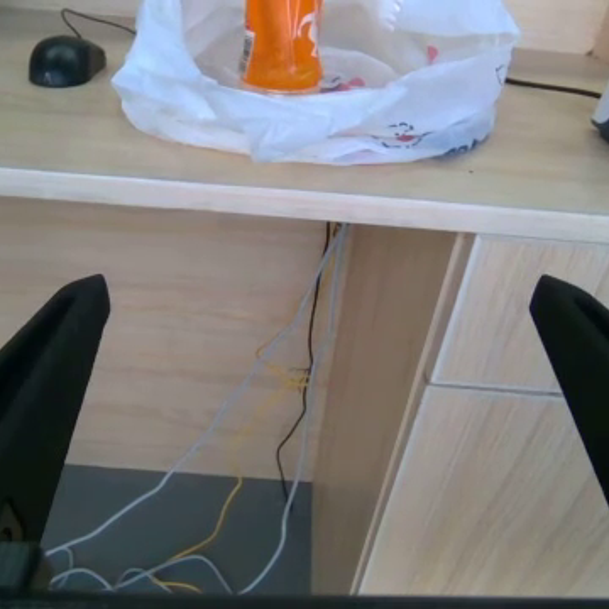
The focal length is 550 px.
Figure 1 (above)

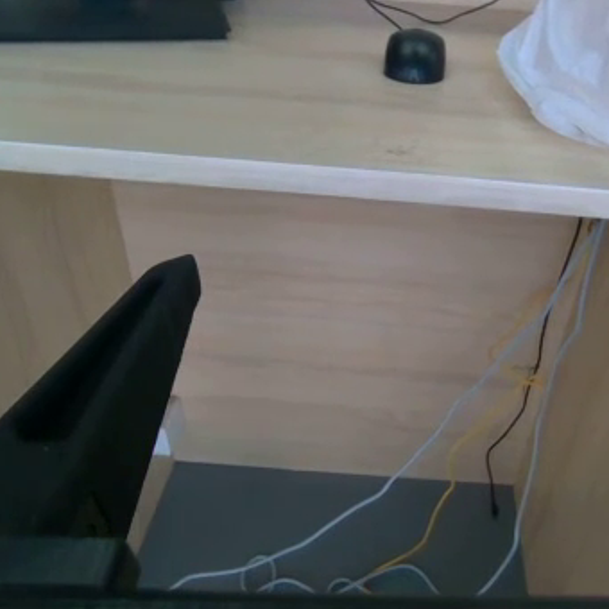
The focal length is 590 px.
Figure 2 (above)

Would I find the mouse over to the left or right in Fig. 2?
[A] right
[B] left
A
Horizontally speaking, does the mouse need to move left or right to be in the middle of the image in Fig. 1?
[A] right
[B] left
A
